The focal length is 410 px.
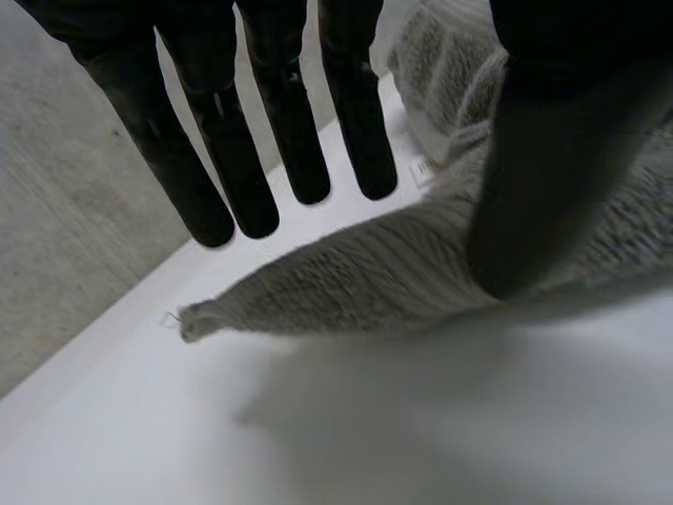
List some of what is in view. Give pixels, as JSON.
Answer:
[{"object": "cloth", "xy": [369, 273]}]

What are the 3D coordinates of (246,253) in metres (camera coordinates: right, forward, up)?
(-0.082, 0.374, 0.003)

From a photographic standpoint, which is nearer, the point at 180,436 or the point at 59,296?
the point at 180,436

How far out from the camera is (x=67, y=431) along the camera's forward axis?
10.61 inches

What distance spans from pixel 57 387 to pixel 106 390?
0.093 metres

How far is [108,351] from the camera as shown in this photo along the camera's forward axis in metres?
0.356

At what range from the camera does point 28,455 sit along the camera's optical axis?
27.0 centimetres

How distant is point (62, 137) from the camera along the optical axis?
17.83 inches

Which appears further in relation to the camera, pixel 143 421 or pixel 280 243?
pixel 280 243

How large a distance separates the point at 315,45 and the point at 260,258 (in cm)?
50.8

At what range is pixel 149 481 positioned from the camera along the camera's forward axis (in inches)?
7.75

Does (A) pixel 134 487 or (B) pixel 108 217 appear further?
(B) pixel 108 217

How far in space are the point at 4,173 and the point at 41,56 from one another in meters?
0.136

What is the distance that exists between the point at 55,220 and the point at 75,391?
21.7cm

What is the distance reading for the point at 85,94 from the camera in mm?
470

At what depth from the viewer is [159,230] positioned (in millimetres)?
517

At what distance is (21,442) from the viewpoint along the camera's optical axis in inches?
11.57

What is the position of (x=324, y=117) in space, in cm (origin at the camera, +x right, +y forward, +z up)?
(-2.3, 70.8, 23.8)
